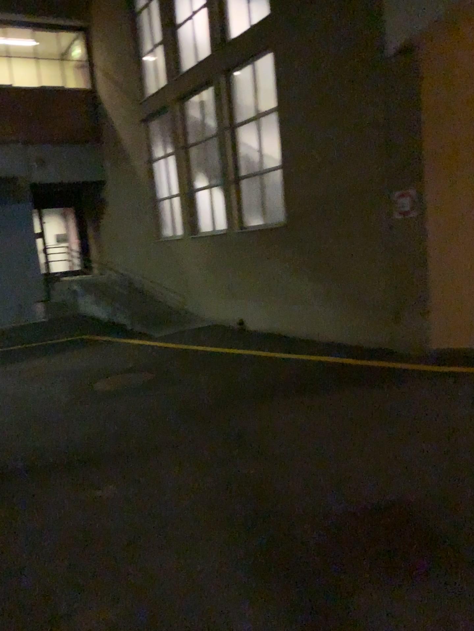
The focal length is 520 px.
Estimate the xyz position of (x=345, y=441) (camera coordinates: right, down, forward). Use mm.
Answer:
(827, 1001, 3934)

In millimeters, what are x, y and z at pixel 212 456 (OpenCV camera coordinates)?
(-177, 1110, 3924)

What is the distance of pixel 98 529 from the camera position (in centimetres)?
301

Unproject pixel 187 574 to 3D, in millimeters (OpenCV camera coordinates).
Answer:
(-230, 1270, 2490)

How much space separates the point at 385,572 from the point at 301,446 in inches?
62.1

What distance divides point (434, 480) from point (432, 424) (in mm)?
959

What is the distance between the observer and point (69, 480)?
3766 millimetres

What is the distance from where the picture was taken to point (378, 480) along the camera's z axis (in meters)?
3.27

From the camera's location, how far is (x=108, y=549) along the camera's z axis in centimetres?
279

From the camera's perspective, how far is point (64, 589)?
2.48 metres

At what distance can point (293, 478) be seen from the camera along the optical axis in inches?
135

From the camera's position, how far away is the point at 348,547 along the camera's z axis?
2.60 metres

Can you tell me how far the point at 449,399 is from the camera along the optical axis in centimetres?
461

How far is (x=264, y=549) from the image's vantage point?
2635mm
